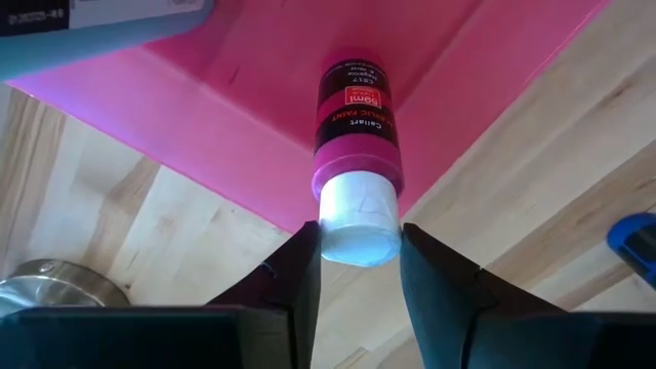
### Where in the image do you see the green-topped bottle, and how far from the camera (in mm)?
can't see any green-topped bottle

